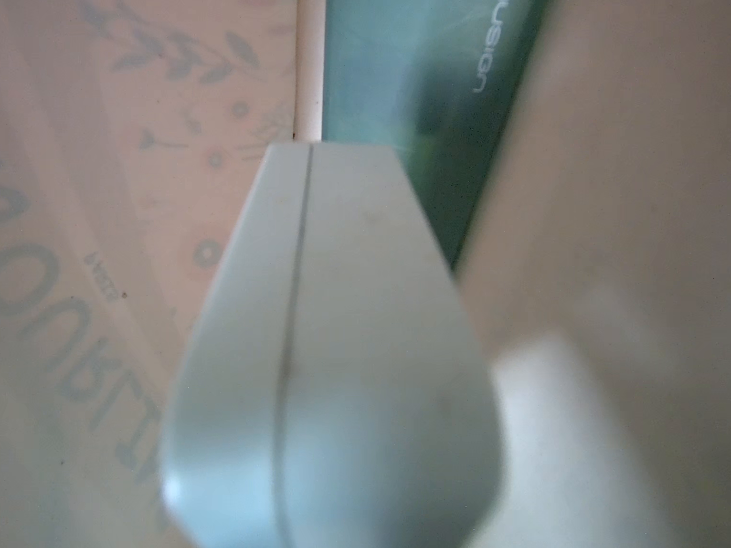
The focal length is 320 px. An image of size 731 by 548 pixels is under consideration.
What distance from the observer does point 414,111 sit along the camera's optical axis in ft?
0.406

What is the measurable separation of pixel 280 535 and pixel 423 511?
0.020m

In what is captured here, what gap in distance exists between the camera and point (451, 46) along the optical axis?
11.0cm

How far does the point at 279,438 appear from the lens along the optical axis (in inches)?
1.65

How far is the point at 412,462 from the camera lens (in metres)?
0.045

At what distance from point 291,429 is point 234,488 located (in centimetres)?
1.0

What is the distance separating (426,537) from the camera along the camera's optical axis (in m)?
0.046

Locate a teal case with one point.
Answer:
(391, 90)

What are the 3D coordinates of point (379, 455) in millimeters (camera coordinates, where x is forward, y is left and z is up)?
(44, -2, -23)

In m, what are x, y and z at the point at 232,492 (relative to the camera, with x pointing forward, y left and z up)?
(0.040, 0.018, -0.027)

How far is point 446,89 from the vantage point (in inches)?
4.61

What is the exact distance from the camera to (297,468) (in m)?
0.042

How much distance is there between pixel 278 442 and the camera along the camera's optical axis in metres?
0.042

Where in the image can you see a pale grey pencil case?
(327,339)
